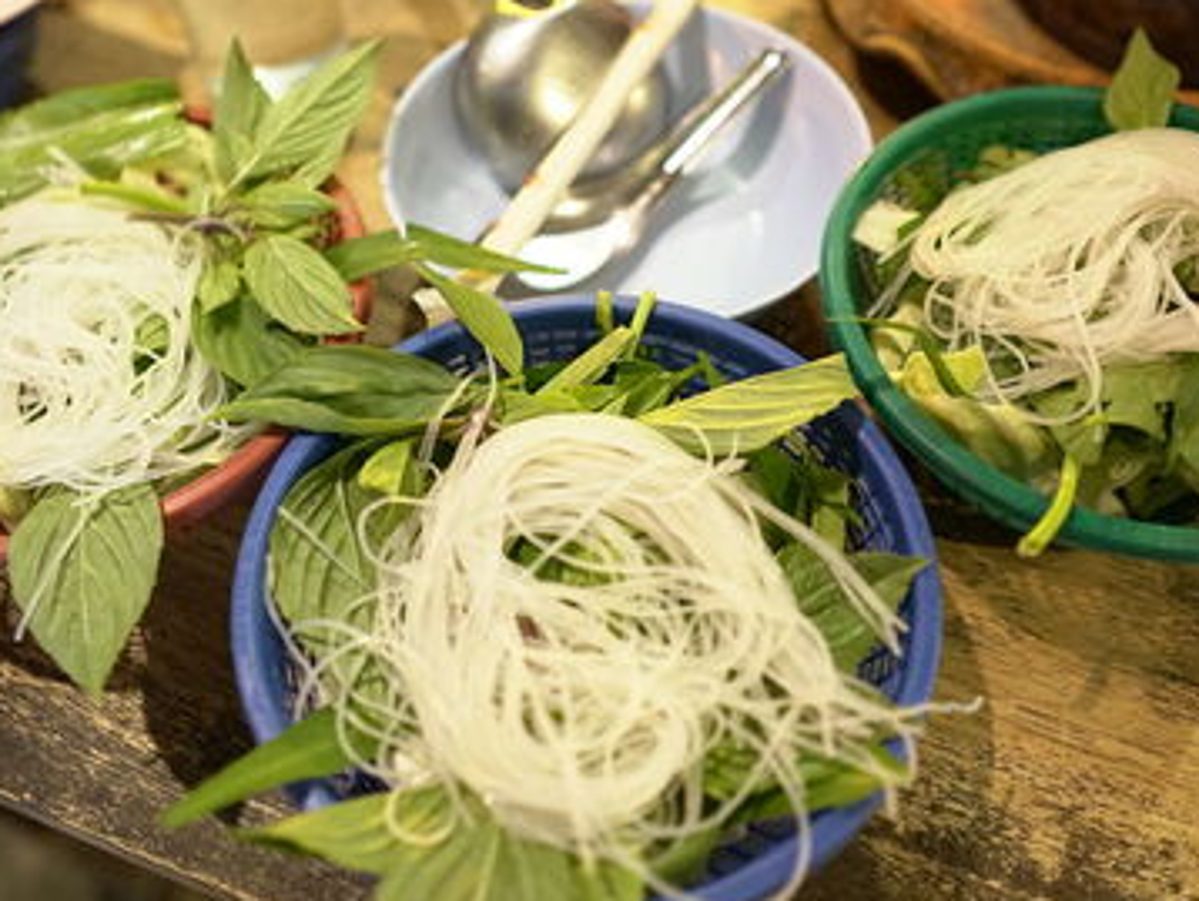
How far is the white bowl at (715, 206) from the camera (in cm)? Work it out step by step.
Edges: (387, 127), (861, 167)
Real span across the view ≈ 21.6 cm
Span in the image = sqrt((861 - 387)^2 + (167 - 127)^2) = 476 px
Focal length ≈ 1610 px
Distance from the camera = focal length * real span / span in the image = 1610 * 21.6 / 476 = 73.1 cm
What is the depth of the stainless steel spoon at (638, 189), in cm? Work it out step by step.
Edges: (520, 258), (790, 62)
Real span across the view ≈ 14.6 cm
Span in the image = sqrt((790 - 520)^2 + (258 - 62)^2) = 334 px
Distance from the camera = focal length * real span / span in the image = 1610 * 14.6 / 334 = 70.4 cm
